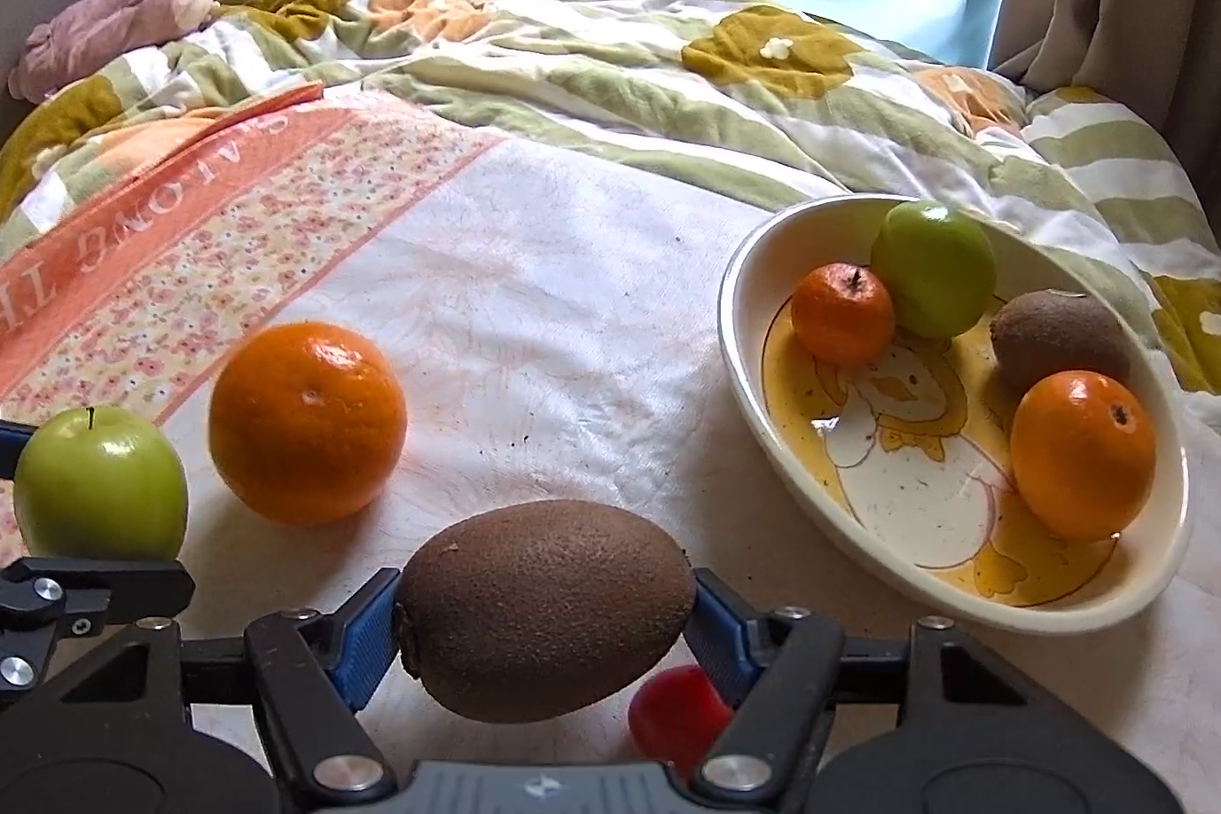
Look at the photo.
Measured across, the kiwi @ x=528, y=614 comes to 2 inches.
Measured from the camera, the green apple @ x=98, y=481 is 5 inches away.
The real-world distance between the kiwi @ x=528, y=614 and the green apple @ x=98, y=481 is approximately 4 inches.
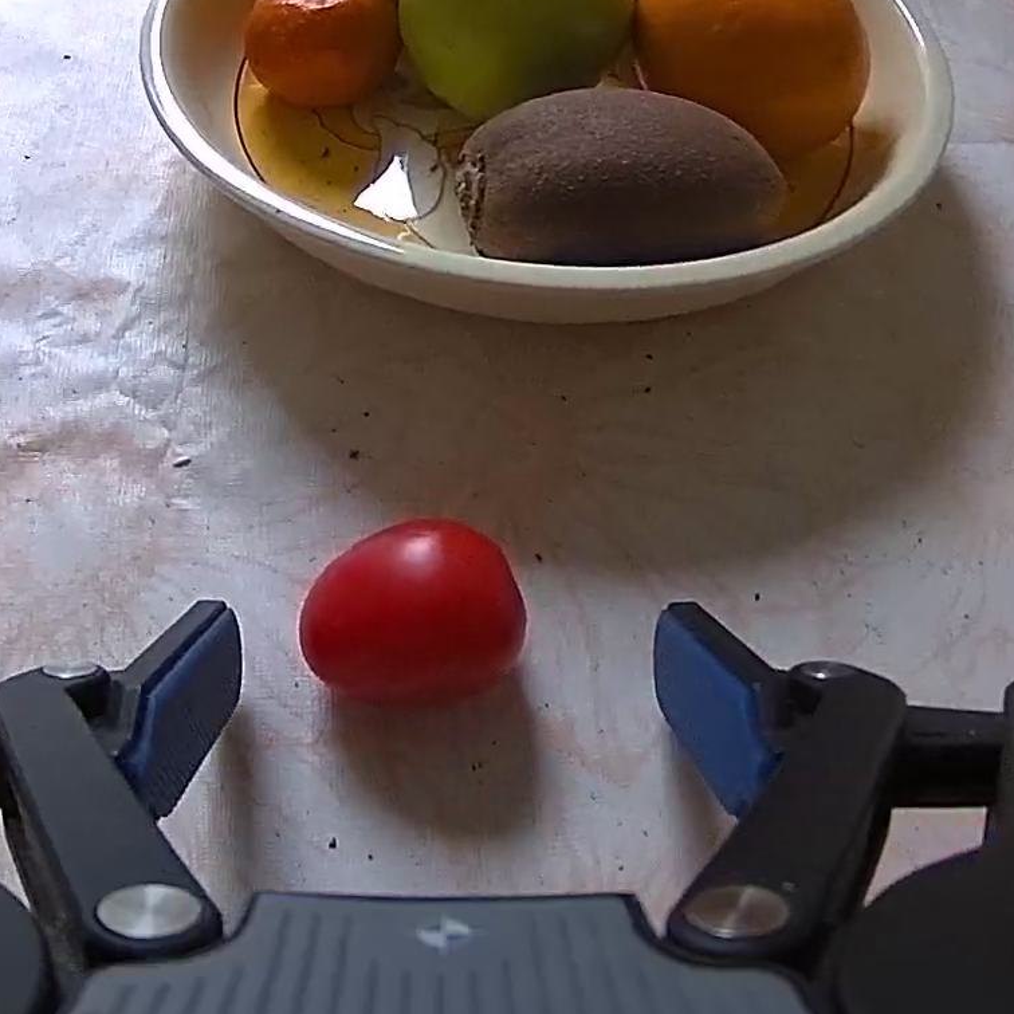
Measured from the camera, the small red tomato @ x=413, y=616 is 6 inches away.
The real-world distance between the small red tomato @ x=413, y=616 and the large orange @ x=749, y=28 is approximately 6 inches.
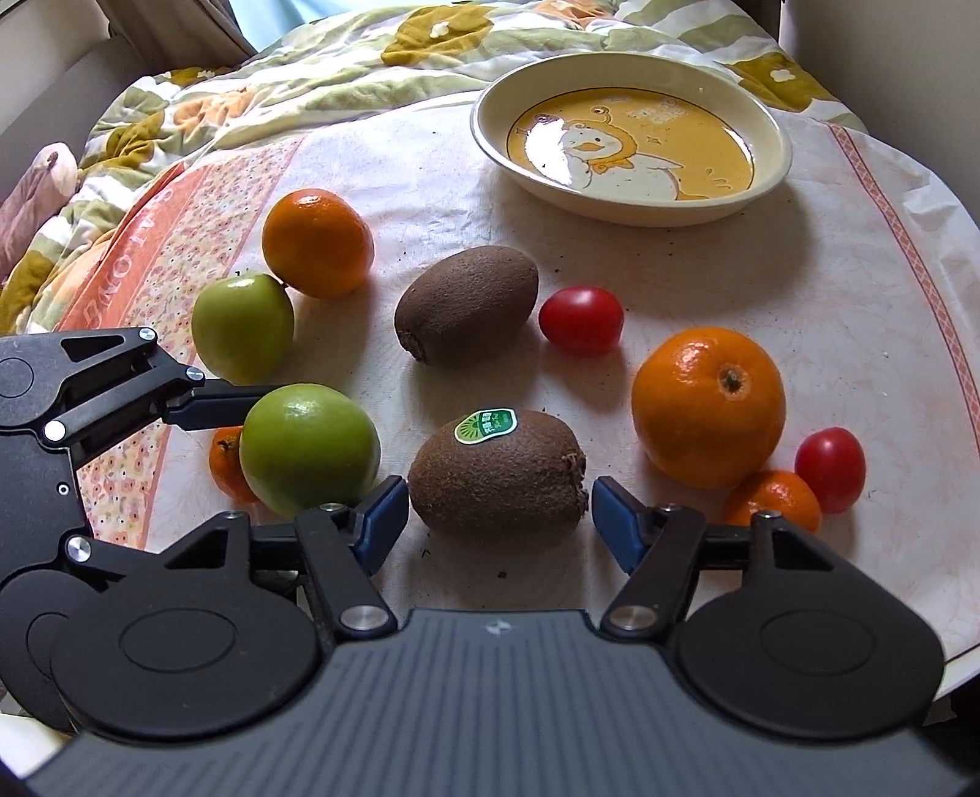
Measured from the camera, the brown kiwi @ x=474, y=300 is 7 inches away.
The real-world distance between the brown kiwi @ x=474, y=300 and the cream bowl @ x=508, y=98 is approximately 8 inches.
